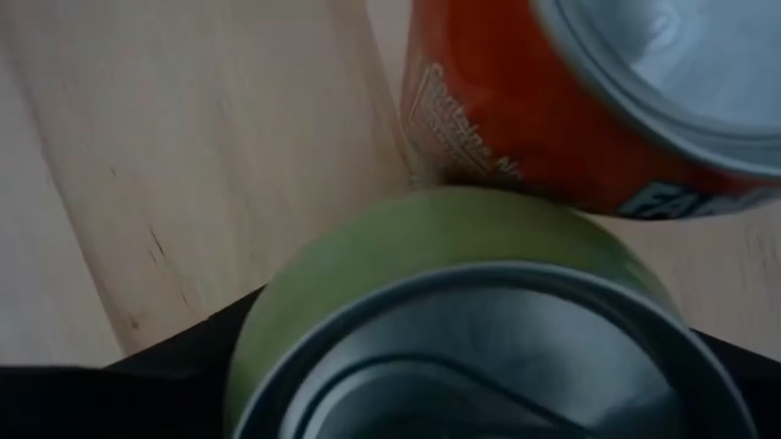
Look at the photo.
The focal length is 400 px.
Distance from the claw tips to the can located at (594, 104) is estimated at 78 millimeters.
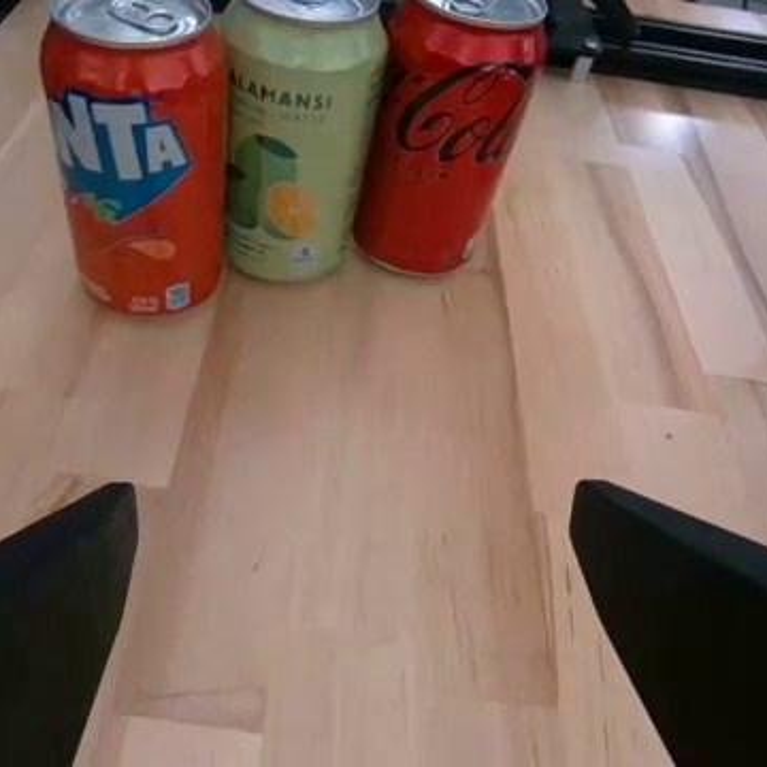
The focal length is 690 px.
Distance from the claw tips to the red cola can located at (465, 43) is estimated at 219 millimeters.
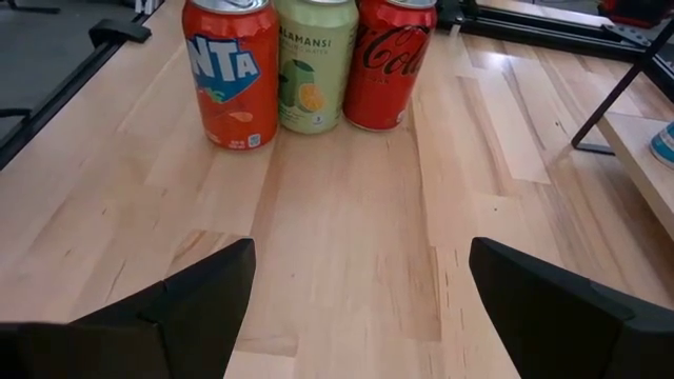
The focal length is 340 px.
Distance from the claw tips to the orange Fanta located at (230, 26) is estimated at 184 millimeters.
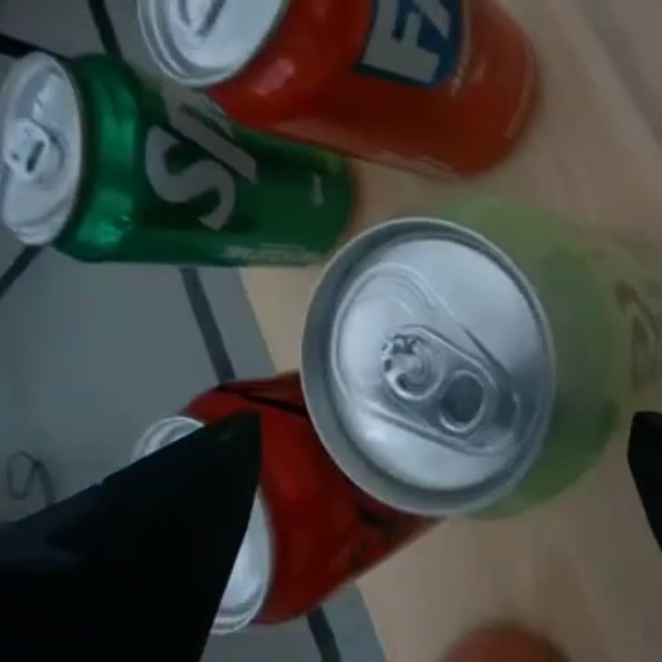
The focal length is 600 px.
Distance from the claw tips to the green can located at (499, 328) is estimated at 23 millimeters.
